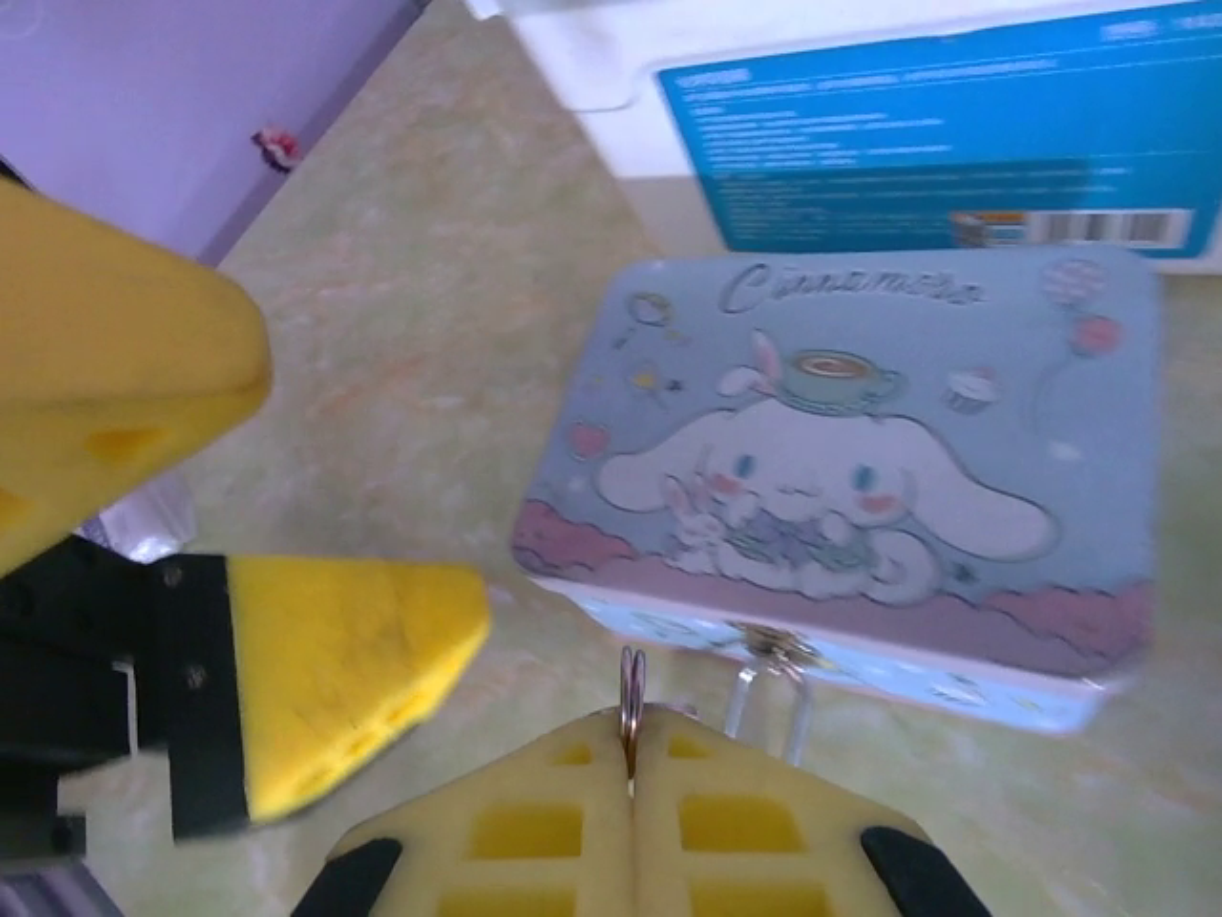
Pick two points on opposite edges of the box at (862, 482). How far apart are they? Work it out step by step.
Actual size ≈ 17.4 cm
Edges: (535, 475), (1153, 490)
Size in pixels = sqrt((1153 - 535)^2 + (490 - 475)^2) = 618 px
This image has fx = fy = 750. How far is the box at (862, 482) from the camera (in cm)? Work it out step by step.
Depth = focal length * actual size / size in pixels = 750 * 17.4 / 618 = 21.1 cm
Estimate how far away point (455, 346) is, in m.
0.42
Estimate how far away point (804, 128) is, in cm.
26.9
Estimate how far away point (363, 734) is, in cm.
15.4
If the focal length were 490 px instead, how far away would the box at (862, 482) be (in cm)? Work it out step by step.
Depth = focal length * actual size / size in pixels = 490 * 17.4 / 618 = 13.8 cm
